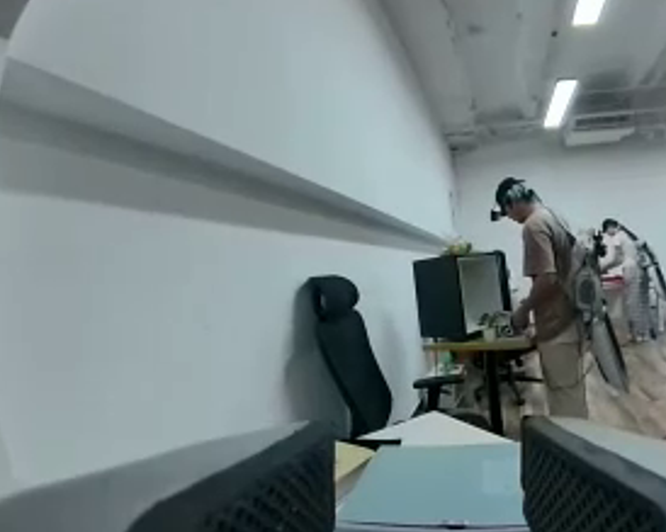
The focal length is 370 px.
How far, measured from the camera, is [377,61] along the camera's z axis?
7.209 ft

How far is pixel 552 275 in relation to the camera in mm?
1460

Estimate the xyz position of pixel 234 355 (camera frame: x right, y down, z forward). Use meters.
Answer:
(-0.290, 0.261, 1.078)

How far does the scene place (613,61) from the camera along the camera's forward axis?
301.6cm

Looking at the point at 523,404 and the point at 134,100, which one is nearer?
the point at 134,100

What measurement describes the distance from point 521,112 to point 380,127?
3486mm

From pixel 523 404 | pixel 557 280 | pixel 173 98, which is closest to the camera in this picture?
pixel 173 98

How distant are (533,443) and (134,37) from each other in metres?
0.843

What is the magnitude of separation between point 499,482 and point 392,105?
2.453m

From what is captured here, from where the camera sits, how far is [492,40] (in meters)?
2.932

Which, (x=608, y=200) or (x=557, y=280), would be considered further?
(x=608, y=200)

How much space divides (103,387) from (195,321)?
0.296 meters

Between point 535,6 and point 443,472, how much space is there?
3.576 meters

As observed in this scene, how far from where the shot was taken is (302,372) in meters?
1.397

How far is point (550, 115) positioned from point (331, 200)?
3.635m

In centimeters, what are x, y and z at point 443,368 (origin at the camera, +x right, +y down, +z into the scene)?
(91.9, 89.4, 299.1)

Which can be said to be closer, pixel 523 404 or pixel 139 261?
pixel 139 261

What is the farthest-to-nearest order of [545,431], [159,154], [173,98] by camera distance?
[159,154]
[173,98]
[545,431]

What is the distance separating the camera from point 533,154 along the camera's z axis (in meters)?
4.622

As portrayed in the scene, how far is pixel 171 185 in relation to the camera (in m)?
0.905

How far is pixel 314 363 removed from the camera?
148.7 cm

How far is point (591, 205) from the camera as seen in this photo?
13.842 ft

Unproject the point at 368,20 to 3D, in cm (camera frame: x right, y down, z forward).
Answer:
(16.3, -157.2, 206.1)
